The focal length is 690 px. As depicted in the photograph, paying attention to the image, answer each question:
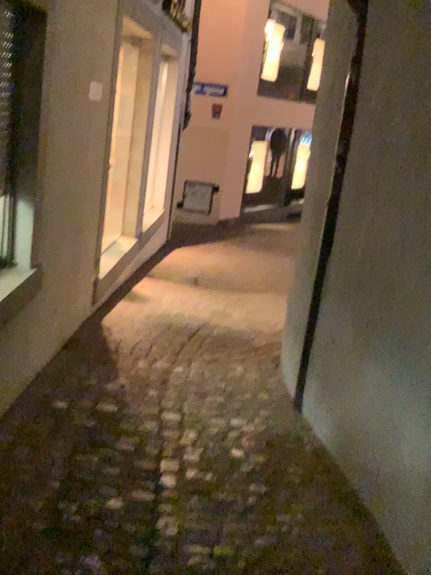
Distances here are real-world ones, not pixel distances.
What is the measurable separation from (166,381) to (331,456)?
1.26 m

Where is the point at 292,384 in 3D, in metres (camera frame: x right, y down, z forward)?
(0.44, 0.55, 3.92)

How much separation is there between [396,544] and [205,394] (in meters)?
1.74

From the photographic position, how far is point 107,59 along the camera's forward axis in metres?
4.49

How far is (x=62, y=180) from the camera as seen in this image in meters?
3.81

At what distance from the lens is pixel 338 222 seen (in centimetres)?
337

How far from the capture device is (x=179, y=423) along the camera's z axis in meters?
3.47

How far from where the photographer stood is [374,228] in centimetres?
285

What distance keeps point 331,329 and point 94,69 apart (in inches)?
84.8

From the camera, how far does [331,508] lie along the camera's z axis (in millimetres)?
2746

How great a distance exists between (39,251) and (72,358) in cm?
86

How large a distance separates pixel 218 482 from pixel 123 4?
3503mm

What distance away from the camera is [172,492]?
2.76 metres

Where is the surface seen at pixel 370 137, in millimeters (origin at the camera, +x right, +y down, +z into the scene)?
(660, -638, 2919)

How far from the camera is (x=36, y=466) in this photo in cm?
278

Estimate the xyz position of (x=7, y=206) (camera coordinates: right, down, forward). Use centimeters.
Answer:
(-94, -37, 309)

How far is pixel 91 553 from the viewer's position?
7.46ft
